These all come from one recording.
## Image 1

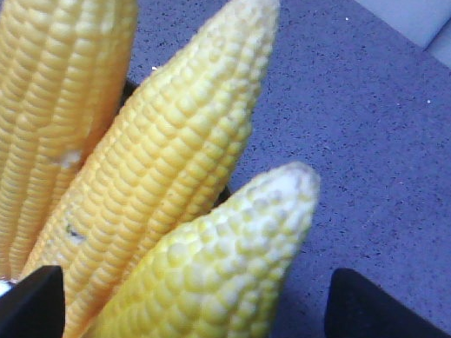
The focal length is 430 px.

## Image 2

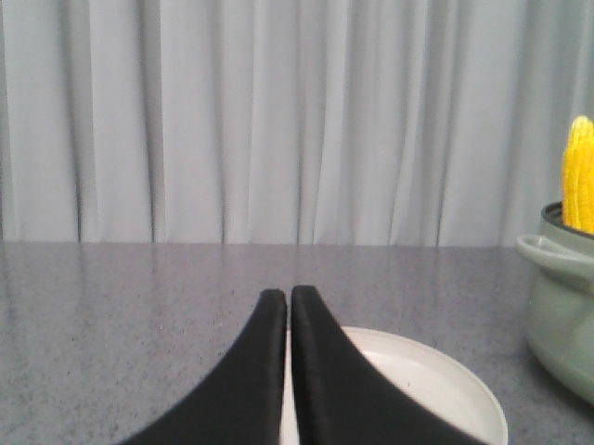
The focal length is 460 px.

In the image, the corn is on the right.
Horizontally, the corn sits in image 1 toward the left.
